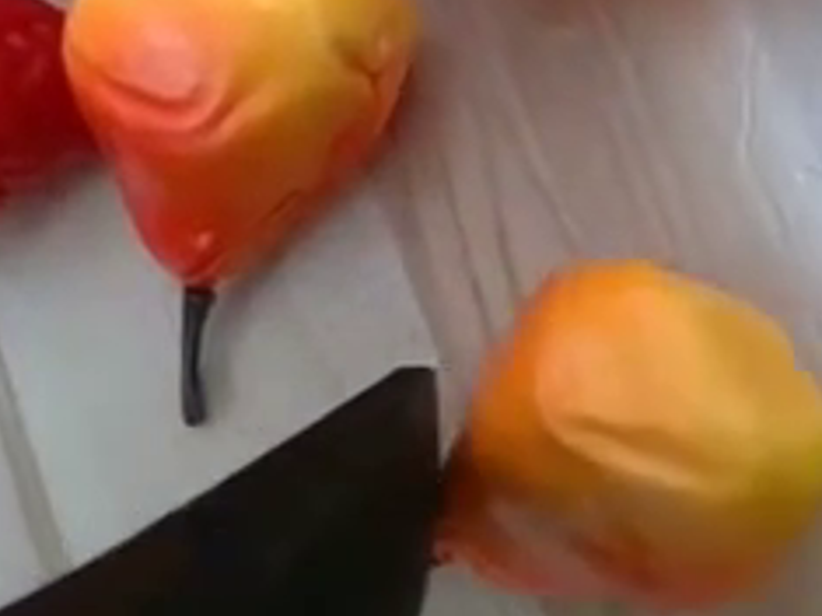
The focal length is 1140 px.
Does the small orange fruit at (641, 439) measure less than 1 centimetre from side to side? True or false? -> false
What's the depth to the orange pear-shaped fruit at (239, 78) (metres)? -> about 0.095 metres
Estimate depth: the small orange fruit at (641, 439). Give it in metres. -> about 0.088 metres
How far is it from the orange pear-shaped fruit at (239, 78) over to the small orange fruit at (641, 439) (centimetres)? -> about 4.5 centimetres
